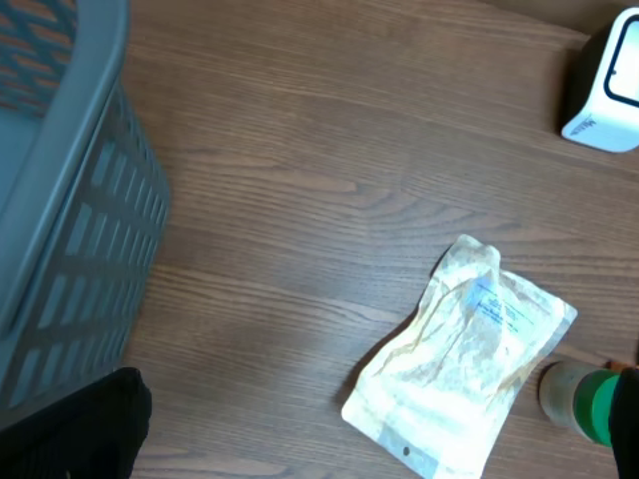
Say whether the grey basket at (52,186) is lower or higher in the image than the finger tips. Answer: higher
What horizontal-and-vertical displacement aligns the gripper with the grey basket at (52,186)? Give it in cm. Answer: left 11.2, up 2.1
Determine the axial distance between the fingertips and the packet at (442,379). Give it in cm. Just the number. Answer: 24.3
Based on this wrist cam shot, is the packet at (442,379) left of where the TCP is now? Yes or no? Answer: no
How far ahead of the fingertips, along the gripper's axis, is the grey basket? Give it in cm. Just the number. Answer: 7.9
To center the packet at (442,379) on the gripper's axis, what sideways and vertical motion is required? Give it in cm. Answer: right 8.0, down 23.0
